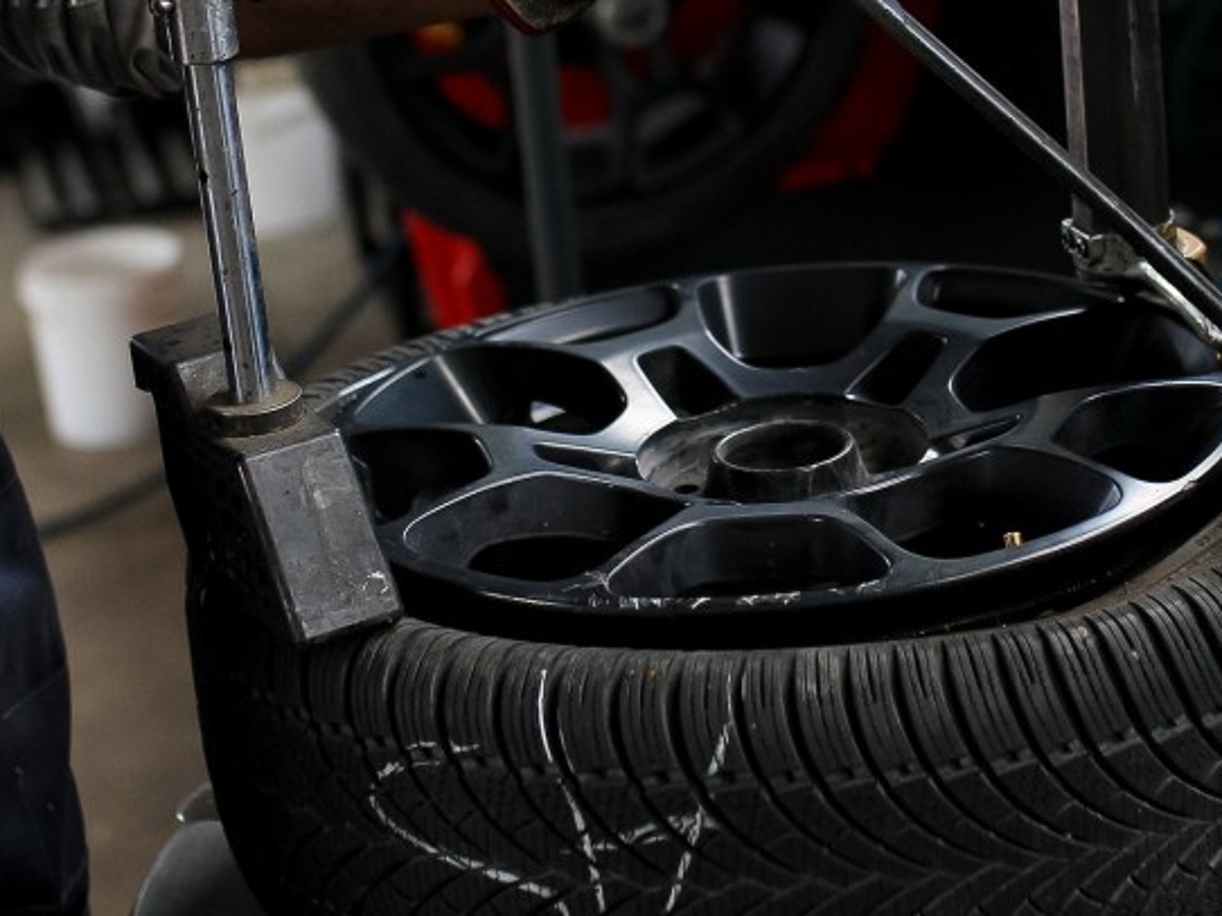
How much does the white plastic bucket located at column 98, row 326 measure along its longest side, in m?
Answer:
Somewhere around 0.256 metres.
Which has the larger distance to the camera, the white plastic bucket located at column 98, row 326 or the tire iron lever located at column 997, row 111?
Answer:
Looks like the white plastic bucket.
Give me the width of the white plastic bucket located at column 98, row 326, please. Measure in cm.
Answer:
Best guess: 16.9 centimetres.
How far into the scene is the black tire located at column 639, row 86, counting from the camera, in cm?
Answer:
336.8 centimetres.
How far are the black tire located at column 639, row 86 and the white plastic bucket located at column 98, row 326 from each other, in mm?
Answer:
Looks like 871 millimetres.
